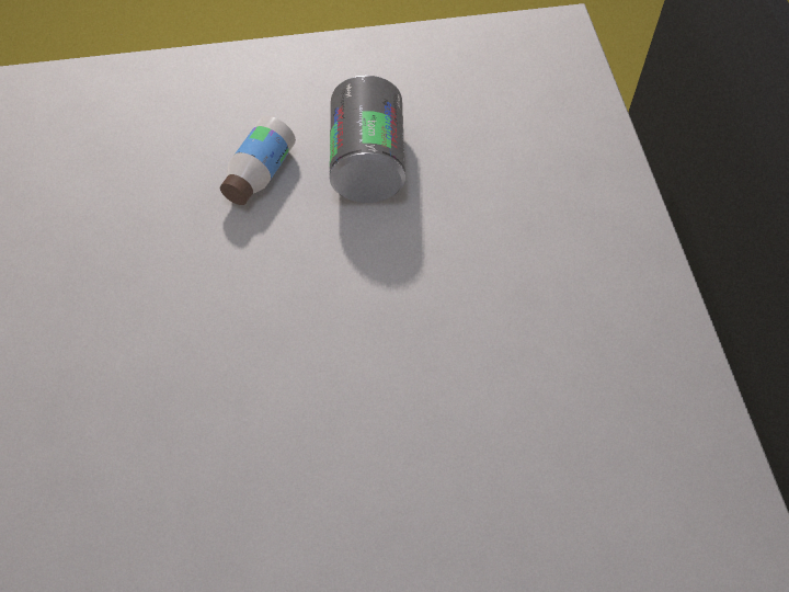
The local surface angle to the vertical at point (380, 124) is 67 degrees.
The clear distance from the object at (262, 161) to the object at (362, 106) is 3.8 cm.
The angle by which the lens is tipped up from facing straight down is 32 degrees.
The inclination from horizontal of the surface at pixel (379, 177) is 90 degrees.
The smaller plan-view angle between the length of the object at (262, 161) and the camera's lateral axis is 65 degrees.
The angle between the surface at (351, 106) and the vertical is 66 degrees.
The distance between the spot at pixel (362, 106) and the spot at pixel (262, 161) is 11.2 cm.
